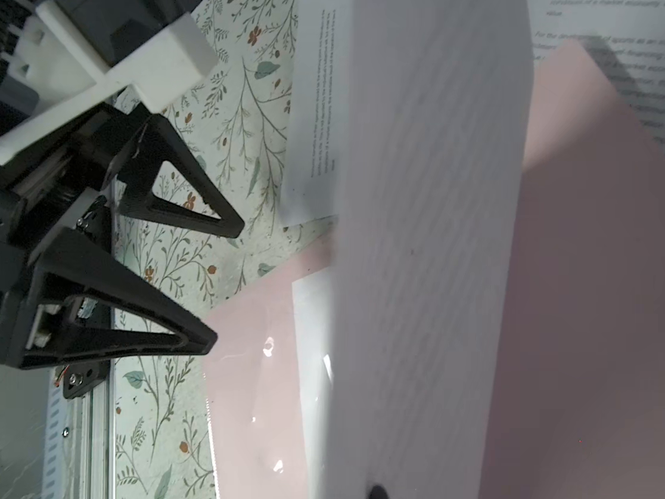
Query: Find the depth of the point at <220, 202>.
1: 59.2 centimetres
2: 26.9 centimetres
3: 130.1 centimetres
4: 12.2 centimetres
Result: 2
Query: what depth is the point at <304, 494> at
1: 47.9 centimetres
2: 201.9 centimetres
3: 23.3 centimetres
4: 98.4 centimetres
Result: 3
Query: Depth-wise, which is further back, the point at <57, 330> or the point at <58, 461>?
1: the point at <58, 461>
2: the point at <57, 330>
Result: 1
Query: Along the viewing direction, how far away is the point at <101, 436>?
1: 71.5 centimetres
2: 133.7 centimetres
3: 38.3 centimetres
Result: 3
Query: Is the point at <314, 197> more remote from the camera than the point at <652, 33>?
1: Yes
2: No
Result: 1
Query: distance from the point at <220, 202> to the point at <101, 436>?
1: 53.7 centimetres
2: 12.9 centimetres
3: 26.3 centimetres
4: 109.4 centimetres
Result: 3
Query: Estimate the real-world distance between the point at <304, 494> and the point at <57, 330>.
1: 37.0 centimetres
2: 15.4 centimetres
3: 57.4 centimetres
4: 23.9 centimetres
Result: 2
